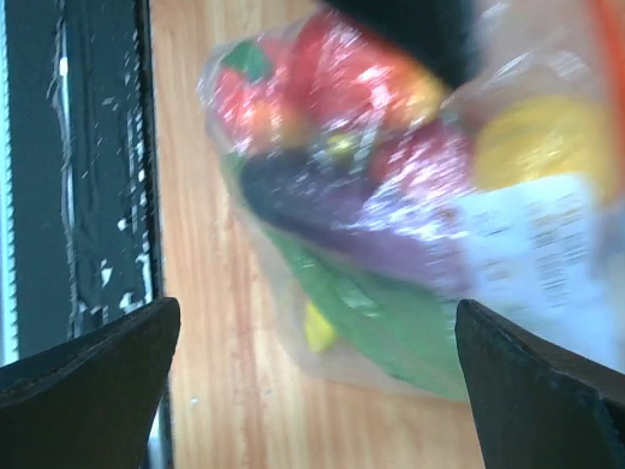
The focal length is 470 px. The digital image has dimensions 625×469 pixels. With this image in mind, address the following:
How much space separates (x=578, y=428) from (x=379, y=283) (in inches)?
5.74

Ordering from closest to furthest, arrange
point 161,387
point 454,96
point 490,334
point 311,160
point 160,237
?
point 490,334 → point 161,387 → point 454,96 → point 311,160 → point 160,237

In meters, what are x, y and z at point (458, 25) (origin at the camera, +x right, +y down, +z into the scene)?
(0.055, -0.078, 0.174)

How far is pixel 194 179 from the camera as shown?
380 millimetres

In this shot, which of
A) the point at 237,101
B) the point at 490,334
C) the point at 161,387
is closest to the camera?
the point at 490,334

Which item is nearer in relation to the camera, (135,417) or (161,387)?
(135,417)

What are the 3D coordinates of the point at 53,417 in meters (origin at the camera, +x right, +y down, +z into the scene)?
(-0.047, 0.033, 0.085)

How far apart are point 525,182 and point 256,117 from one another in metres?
0.141

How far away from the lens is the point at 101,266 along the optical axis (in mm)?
384

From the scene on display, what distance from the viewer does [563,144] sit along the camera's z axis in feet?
0.572

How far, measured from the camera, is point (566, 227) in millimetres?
173

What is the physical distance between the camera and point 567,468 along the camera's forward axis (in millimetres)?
76

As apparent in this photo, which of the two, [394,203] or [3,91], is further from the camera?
[3,91]

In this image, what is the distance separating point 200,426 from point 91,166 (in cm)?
22.8

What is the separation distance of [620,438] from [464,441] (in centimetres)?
29.6

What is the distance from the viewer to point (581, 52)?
0.591 ft

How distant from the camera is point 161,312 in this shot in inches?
5.38

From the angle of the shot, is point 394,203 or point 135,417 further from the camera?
point 394,203

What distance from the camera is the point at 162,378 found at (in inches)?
5.47

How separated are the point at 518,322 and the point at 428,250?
47 mm

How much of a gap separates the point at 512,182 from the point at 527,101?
0.109 feet

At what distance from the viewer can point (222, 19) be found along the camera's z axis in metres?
0.391

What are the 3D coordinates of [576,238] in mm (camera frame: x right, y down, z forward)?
(101, 2, 173)
